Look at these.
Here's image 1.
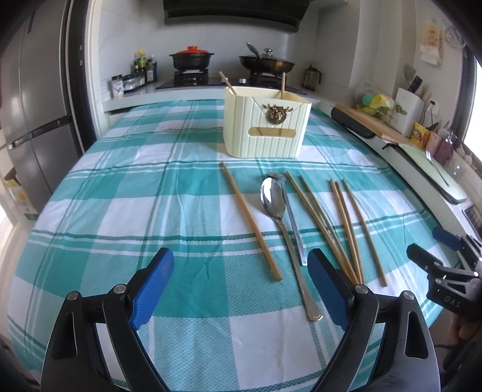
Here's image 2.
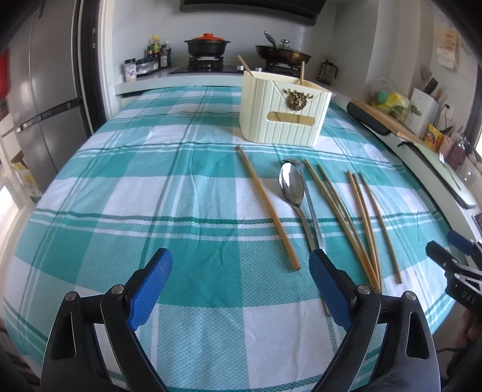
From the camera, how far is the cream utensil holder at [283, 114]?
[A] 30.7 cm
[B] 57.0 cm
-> A
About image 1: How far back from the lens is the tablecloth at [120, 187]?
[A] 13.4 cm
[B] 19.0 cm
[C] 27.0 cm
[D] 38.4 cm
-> C
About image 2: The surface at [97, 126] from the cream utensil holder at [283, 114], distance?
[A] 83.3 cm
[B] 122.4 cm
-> A
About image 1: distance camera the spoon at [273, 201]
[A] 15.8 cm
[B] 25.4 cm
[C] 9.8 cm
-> B
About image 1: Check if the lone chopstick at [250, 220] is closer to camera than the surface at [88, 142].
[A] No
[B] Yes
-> B
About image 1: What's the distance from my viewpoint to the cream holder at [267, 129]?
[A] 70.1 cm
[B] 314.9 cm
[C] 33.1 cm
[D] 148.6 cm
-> C
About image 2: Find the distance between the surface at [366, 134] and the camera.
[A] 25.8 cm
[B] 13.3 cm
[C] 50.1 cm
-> C
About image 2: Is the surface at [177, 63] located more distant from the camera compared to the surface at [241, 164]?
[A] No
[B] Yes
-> B
